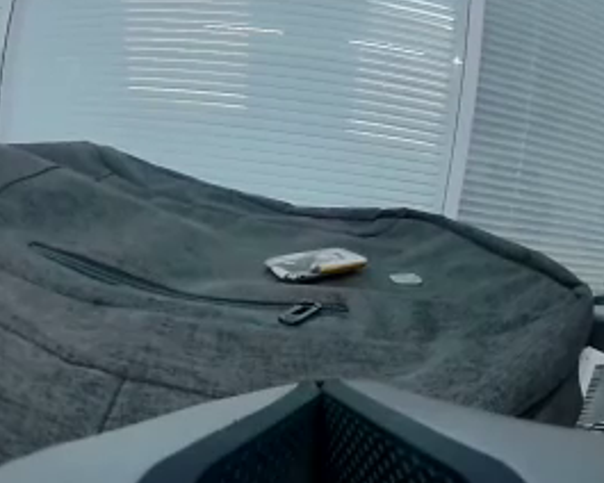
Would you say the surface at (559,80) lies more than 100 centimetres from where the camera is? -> nope
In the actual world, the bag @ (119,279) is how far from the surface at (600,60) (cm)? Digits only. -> 107.1
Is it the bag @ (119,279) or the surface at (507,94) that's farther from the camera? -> surface at (507,94)
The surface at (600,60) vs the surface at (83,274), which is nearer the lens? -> surface at (83,274)
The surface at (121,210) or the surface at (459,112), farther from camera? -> surface at (459,112)
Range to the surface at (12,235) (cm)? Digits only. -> 14.0
